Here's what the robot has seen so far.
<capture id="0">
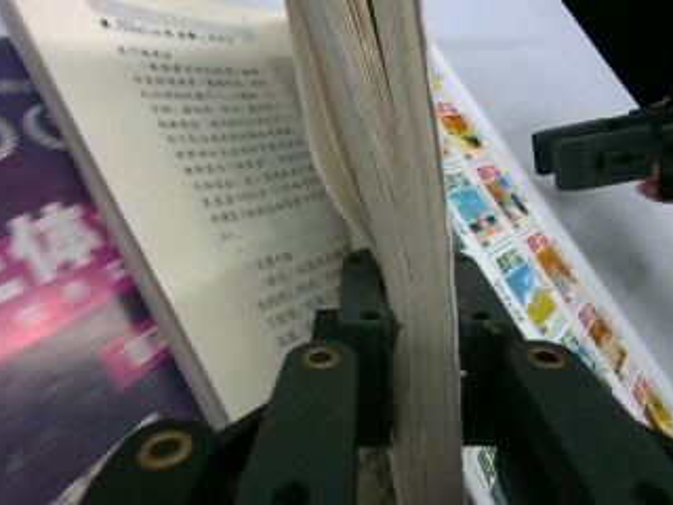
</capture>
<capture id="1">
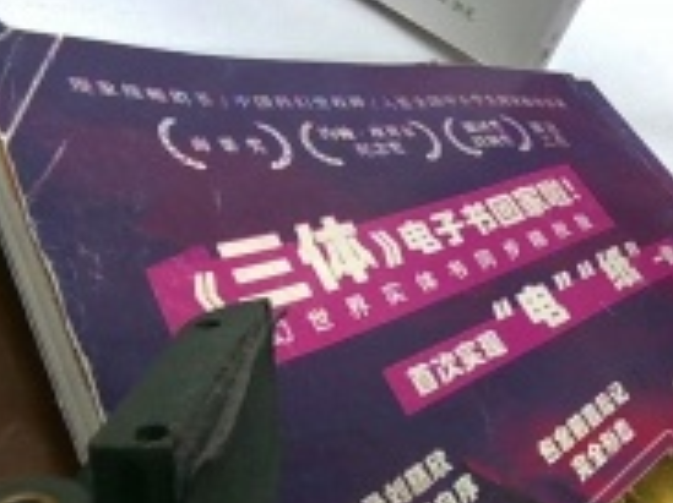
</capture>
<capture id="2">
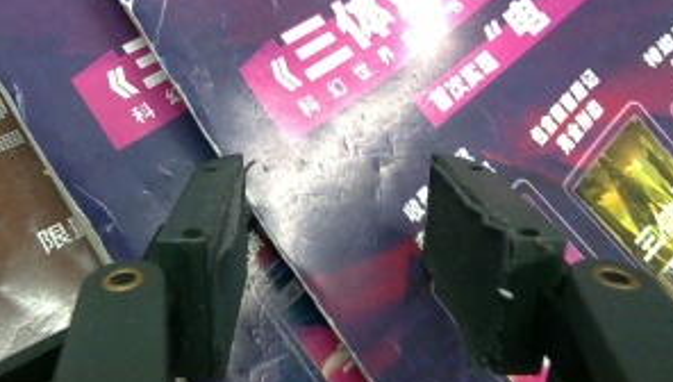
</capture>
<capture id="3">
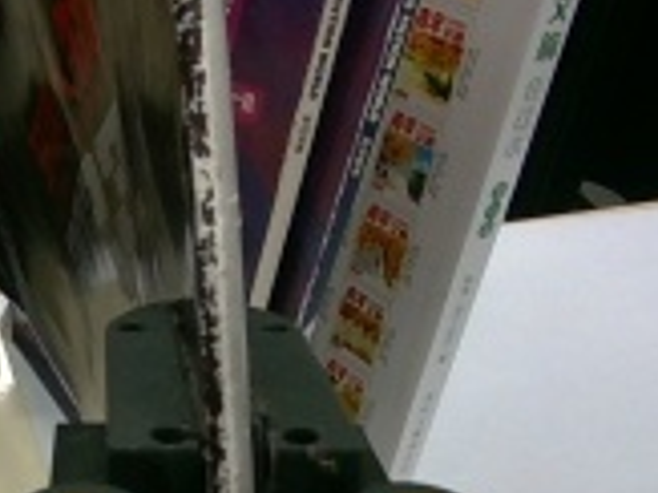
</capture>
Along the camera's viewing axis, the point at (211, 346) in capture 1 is 9 cm out.
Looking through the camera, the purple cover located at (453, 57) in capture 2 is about 14 cm away.
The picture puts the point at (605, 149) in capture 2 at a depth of 14 cm.
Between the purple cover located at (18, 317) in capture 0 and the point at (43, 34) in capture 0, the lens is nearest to the purple cover located at (18, 317) in capture 0.
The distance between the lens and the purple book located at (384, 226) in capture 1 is 17 cm.
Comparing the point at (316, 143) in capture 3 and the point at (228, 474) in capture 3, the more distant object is the point at (316, 143) in capture 3.
